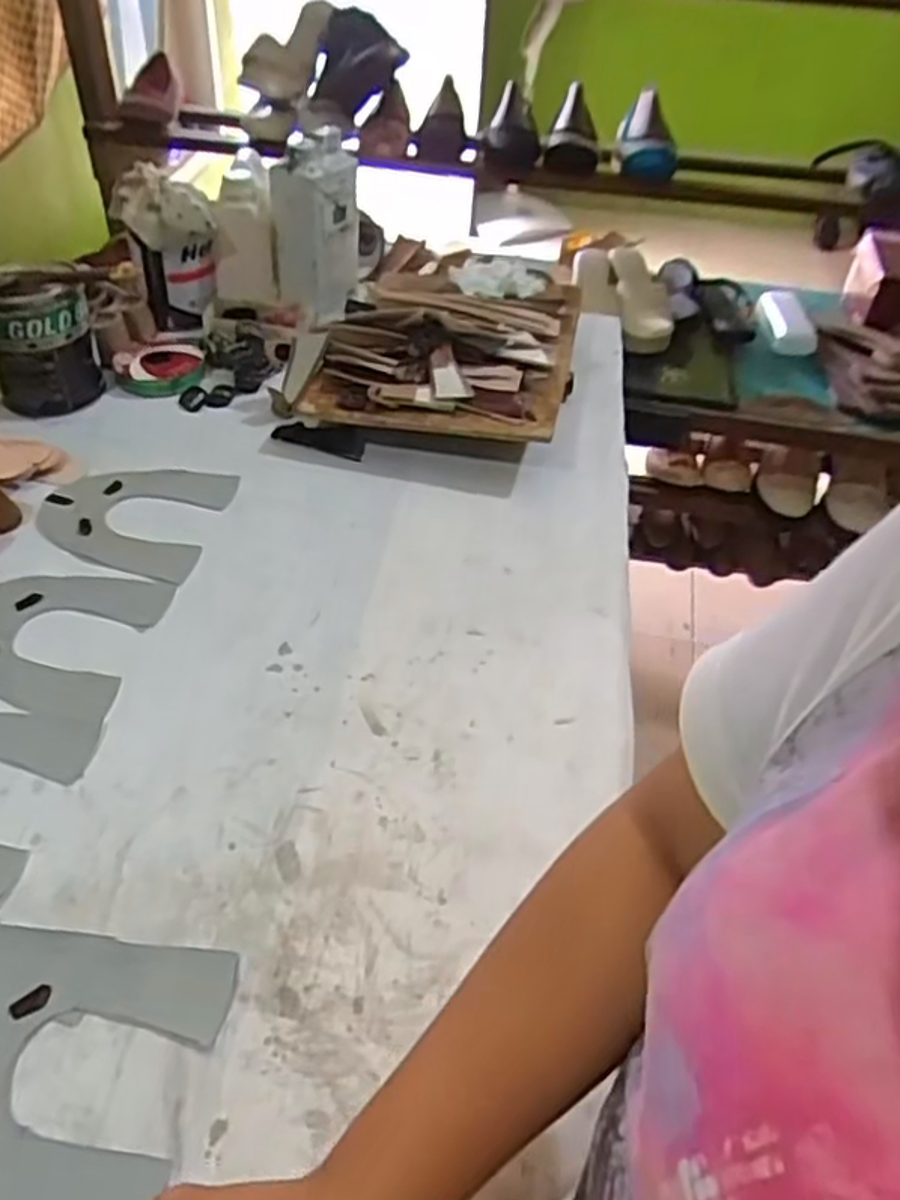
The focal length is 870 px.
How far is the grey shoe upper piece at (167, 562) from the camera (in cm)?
80.8
